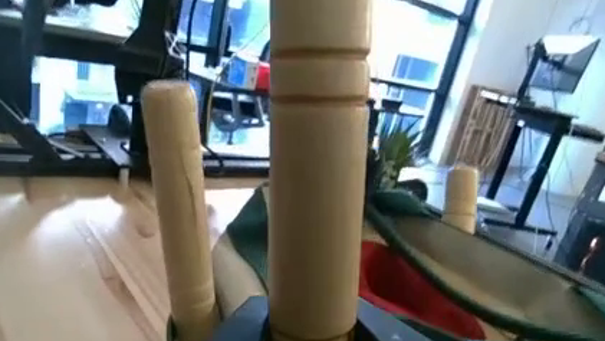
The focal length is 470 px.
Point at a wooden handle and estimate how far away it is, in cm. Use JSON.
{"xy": [167, 97], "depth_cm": 13.1}
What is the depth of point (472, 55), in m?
5.09
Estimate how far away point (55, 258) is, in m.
0.40
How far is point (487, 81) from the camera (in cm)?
516.6
